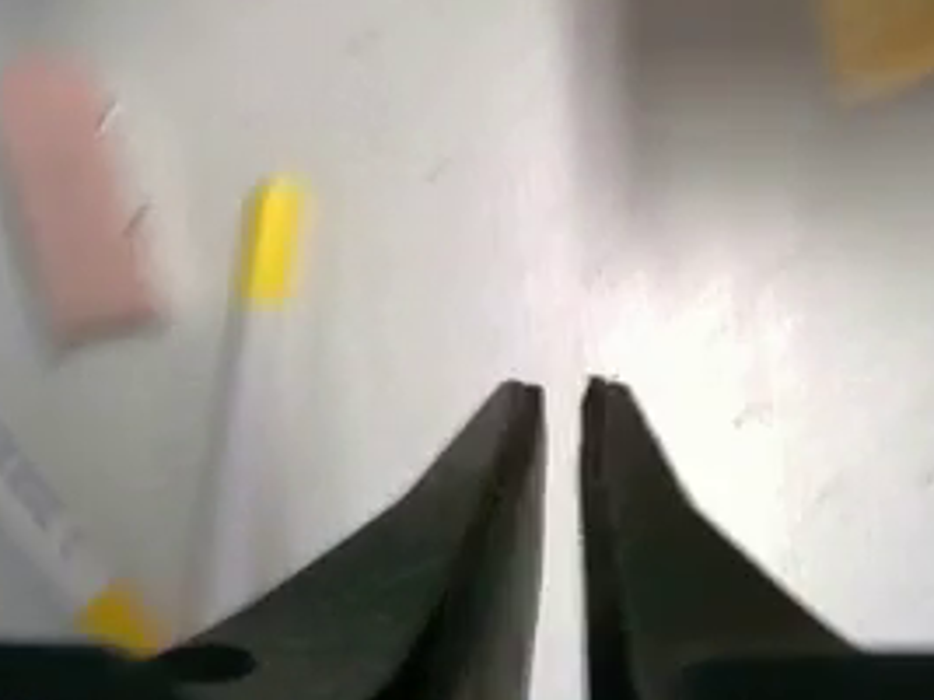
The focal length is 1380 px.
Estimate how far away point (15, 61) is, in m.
0.345
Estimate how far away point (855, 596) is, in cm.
36.3
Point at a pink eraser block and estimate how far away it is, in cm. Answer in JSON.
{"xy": [71, 187], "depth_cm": 31.0}
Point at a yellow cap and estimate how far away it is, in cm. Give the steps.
Position in the image: (274, 215)
Opposite edges: (263, 301), (277, 179)
Size in pixels = √((277 − 263)² + (301 − 179)²) = 123 px
Real size ≈ 3.1 cm
Distance from the camera = focal length × real size ÷ size in pixels = 1380 × 3.1 ÷ 123 = 34.8 cm
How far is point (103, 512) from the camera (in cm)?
33.6
